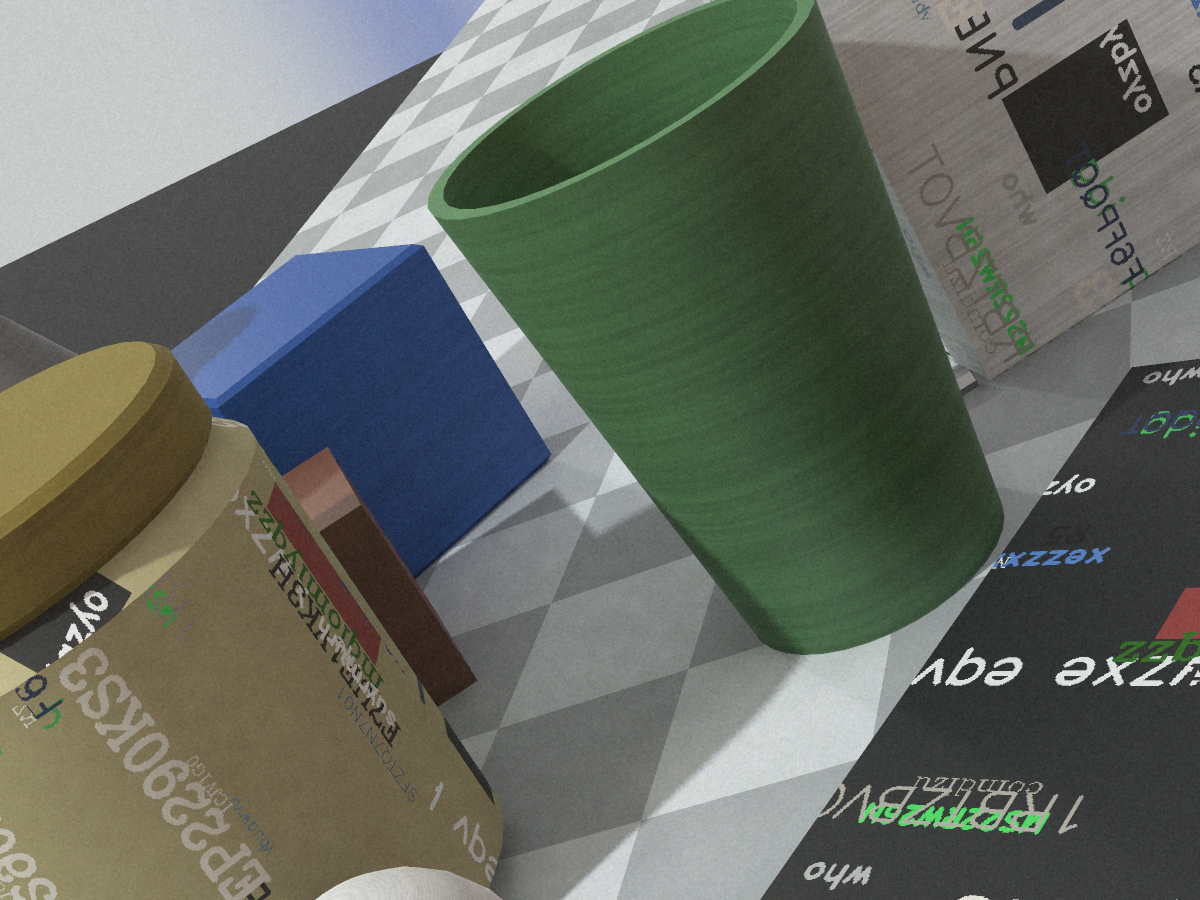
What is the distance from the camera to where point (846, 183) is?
0.33 metres

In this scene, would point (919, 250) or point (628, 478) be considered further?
point (628, 478)

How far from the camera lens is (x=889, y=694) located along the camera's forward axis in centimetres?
33.8

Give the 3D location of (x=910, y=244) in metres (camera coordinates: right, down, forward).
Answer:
(0.061, -0.040, 0.408)

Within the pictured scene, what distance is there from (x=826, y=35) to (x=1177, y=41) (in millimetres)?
108

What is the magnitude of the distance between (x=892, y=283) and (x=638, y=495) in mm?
130

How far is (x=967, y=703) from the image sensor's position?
1.011 ft

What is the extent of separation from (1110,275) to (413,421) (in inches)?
6.28

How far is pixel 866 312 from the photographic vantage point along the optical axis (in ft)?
1.09

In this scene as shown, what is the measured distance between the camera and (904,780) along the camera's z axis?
0.30m

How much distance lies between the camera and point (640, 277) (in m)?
0.32

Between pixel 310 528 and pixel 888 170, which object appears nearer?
pixel 310 528

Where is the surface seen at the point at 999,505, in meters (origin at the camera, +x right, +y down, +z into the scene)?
(0.071, 0.010, 0.366)

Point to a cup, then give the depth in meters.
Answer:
(739, 317), 0.322 meters

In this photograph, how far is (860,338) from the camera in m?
0.33

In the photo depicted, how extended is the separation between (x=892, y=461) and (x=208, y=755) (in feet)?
0.39

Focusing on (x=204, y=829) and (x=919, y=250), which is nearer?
(x=204, y=829)

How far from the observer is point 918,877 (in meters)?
0.28
